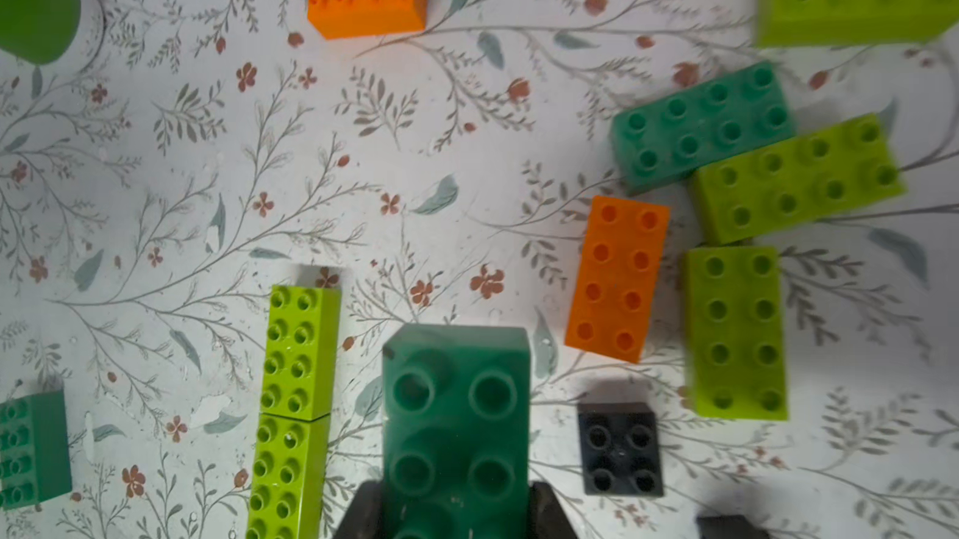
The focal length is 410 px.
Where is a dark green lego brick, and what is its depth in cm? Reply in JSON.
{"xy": [454, 370], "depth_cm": 8.9}
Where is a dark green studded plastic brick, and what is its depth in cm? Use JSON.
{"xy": [31, 444], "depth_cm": 26.1}
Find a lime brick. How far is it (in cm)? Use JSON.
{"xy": [730, 276], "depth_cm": 16.3}
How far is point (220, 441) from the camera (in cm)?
24.8
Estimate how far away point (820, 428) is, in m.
0.169
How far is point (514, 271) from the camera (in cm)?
20.8
